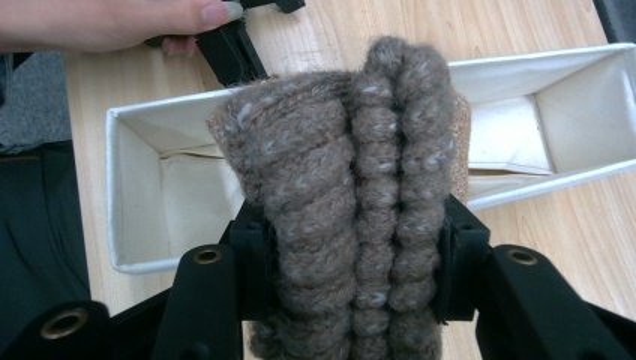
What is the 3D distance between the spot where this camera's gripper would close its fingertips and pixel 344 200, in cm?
3.6

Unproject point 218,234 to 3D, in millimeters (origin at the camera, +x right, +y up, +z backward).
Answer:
(-84, -46, -278)

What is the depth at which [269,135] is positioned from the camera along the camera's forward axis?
2.91 inches

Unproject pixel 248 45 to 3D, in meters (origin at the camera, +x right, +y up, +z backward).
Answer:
(-0.052, 0.104, -0.249)

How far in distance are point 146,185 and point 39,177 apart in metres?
0.18

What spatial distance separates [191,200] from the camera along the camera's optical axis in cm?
27.9

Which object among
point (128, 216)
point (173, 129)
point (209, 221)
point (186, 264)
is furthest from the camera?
point (209, 221)

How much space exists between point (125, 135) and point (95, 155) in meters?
0.10

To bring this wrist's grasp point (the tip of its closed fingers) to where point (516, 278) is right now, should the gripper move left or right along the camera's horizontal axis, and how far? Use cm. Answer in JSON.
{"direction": "right", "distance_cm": 3.0}

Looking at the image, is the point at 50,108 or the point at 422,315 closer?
the point at 422,315

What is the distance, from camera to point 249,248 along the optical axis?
76mm

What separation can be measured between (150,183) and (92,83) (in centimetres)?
12.1

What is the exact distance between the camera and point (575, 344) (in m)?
0.05

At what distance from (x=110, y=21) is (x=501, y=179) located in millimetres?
350

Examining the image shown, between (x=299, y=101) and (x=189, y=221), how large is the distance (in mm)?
230

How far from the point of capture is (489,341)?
70 mm

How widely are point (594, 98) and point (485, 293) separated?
12.61 inches

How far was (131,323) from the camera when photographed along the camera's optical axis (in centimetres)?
6.2

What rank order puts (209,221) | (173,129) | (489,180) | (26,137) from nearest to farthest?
1. (173,129)
2. (209,221)
3. (489,180)
4. (26,137)

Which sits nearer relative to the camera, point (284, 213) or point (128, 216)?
point (284, 213)

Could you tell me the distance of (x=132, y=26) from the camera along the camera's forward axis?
21.8cm

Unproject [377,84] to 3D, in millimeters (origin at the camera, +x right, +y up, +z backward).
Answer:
(14, 23, -77)

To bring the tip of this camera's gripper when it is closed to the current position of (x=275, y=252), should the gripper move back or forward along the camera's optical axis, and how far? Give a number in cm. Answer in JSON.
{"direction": "back", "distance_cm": 3.3}

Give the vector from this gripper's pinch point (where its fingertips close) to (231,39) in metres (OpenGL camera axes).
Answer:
(-0.071, 0.111, -0.123)

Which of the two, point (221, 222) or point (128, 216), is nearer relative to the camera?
point (128, 216)

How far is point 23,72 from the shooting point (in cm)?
82.0

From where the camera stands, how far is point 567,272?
0.33 m
